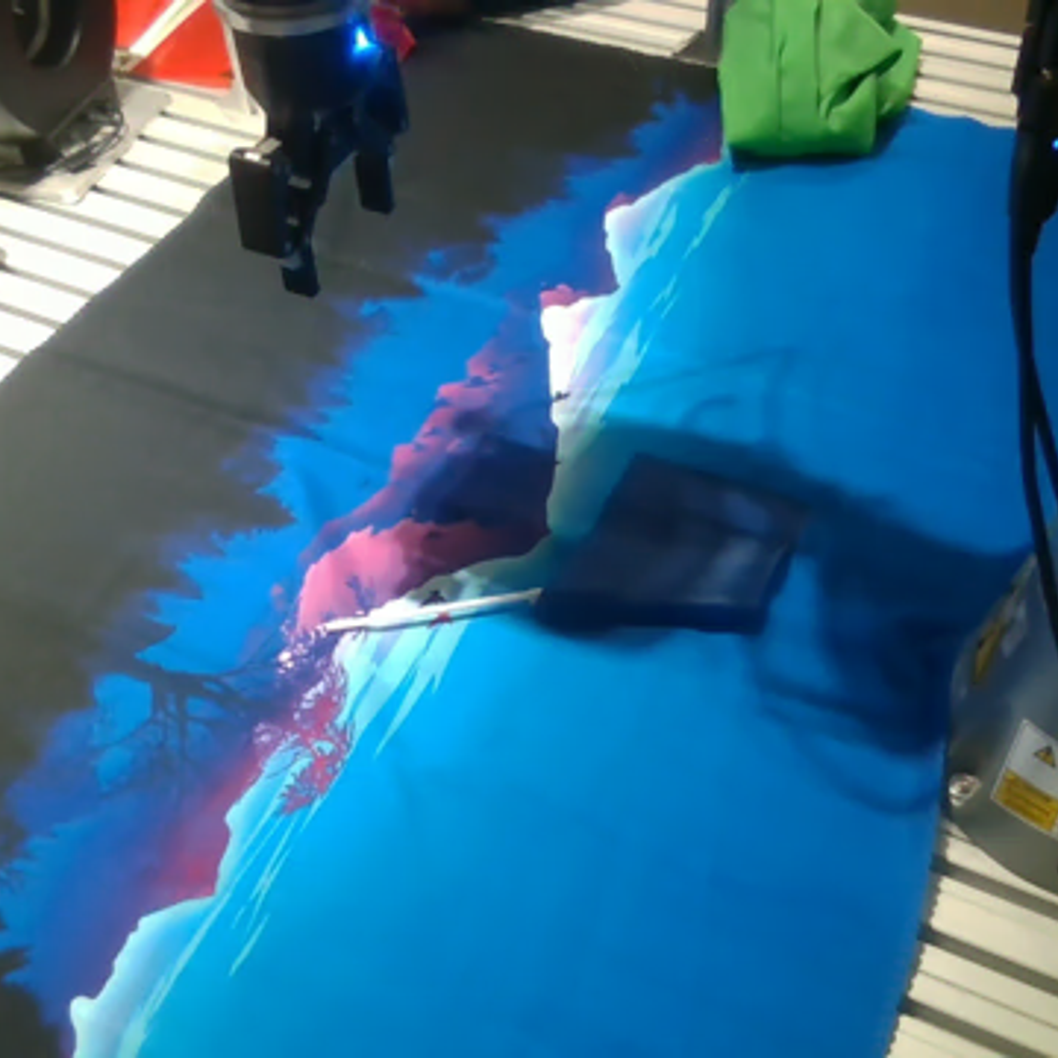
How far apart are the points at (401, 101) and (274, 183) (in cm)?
13.2
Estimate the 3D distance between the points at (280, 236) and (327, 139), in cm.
6.0
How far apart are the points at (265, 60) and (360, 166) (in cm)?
13.9
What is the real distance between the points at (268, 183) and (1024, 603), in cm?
45.8
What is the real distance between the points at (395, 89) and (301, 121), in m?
0.096
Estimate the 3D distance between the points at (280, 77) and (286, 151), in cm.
4.1
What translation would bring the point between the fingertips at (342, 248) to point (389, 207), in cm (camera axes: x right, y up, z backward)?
2.7, 3.0, -1.9
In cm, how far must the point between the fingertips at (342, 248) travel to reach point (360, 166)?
5.3
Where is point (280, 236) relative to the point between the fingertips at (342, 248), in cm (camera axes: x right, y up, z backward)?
-2.2, -1.2, 8.8
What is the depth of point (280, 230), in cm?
73.9
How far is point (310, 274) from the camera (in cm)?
78.5
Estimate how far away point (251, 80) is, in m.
0.719
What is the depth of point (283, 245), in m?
0.746
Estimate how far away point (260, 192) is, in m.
0.723
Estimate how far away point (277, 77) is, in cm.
70.5
